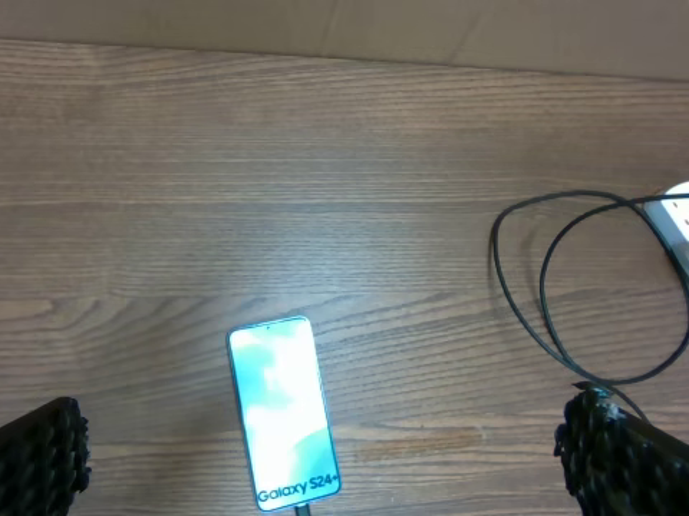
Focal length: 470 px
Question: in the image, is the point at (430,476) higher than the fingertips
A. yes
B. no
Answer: B

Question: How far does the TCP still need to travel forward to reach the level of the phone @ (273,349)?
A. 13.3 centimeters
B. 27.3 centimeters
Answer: B

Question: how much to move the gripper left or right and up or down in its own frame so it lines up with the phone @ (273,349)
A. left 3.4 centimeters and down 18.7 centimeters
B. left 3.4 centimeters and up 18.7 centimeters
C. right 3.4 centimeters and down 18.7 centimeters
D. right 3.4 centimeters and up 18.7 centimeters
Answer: A

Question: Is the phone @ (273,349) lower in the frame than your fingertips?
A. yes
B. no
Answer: B

